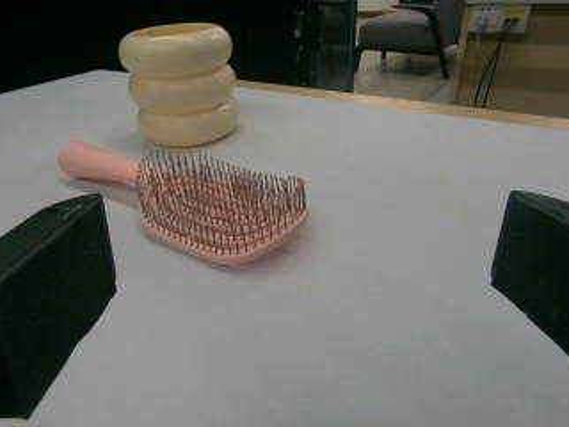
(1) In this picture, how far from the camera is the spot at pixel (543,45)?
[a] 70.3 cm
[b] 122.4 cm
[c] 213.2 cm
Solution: b
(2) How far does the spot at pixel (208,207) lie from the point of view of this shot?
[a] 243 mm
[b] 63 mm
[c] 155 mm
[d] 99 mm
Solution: a
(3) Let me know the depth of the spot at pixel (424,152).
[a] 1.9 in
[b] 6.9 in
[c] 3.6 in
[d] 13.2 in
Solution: d
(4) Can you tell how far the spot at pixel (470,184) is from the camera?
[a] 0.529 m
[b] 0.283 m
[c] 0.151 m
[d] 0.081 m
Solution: b
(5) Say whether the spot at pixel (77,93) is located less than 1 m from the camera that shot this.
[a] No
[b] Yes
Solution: b
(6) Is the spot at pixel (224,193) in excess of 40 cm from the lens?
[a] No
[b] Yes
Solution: a
